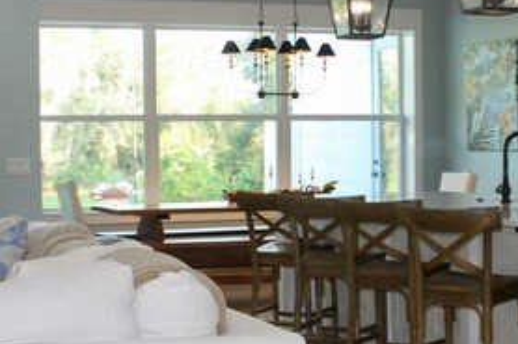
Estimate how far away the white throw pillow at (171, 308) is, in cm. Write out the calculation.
Edges: (133, 304), (219, 304)
Real span ≈ 26.0 cm
Span in pixels = 219 - 133 = 86 px
Focal length ≈ 1150 px
Distance = focal length * real span / span in pixels = 1150 * 26.0 / 86 = 347.7 cm
